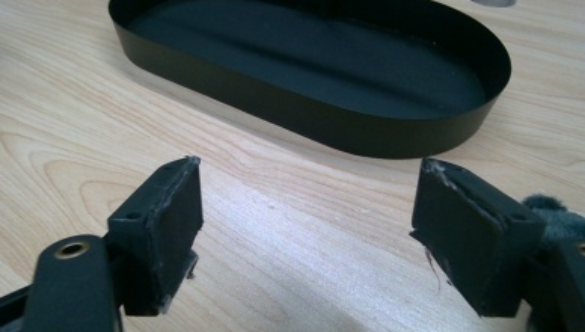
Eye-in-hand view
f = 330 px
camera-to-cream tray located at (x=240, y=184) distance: No cream tray in view.
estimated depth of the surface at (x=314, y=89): 23 centimeters.
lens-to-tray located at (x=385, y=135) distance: 17 centimeters.
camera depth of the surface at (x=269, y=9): 31 centimeters.
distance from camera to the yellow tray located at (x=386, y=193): Yellow tray not found.
